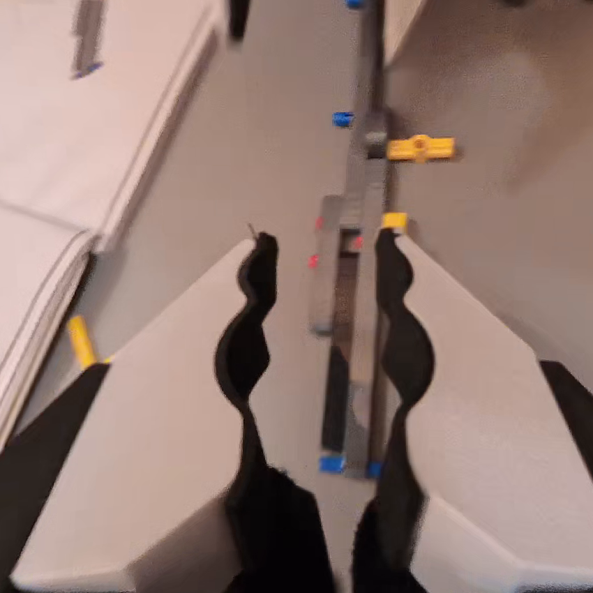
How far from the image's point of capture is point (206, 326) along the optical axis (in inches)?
4.14

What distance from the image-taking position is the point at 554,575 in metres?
0.061

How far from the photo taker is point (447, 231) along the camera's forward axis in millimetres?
204

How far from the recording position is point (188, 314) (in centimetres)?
10.8

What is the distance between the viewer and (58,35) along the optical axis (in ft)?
0.942

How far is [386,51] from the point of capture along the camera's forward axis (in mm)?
153

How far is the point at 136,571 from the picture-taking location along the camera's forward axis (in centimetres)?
6.4

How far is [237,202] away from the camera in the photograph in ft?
0.757

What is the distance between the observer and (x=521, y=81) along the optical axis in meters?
0.219
